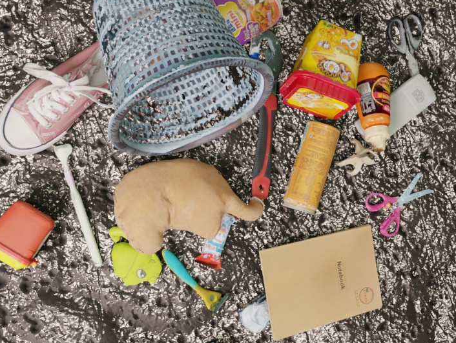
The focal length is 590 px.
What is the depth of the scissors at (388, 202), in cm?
103.9
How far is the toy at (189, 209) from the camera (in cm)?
89.6
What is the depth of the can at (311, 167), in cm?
96.7
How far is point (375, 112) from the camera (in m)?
0.94
